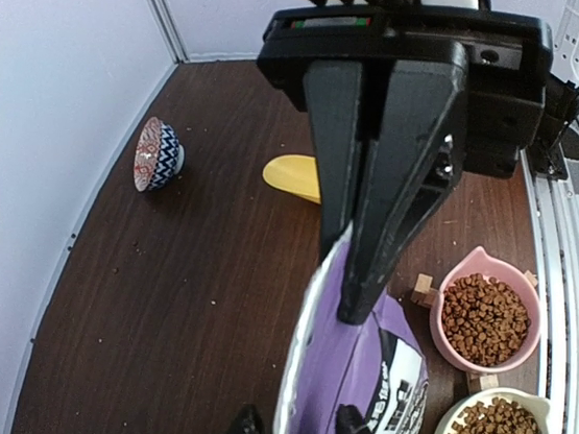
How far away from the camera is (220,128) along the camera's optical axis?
0.597 meters

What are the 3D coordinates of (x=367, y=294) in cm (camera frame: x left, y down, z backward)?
(-2.3, 2.3, -10.0)

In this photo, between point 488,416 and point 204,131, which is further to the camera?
point 204,131

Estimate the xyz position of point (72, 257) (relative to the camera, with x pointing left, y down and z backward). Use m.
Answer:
(0.361, 0.062, -0.507)

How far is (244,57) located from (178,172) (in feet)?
1.101

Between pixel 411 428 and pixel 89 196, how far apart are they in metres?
0.621

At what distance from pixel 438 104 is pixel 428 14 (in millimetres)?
34

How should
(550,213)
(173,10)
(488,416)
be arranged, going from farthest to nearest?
1. (173,10)
2. (550,213)
3. (488,416)

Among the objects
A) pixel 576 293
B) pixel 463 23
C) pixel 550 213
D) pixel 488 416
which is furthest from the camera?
pixel 550 213

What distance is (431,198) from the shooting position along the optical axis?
12.4 cm

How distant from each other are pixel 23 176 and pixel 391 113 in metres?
0.563

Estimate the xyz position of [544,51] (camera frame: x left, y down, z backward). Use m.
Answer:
(-0.073, -0.050, -0.076)

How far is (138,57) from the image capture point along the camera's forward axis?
65.6cm

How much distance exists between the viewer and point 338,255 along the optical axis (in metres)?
0.097

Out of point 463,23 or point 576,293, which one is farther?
point 576,293

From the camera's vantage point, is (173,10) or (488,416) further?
(173,10)

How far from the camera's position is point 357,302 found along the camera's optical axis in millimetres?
99

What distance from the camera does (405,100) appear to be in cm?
8.9

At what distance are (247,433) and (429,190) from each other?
0.339 feet

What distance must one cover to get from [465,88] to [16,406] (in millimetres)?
656

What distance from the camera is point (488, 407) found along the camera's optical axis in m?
0.287

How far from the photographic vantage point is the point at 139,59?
66.0cm

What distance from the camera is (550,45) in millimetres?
76
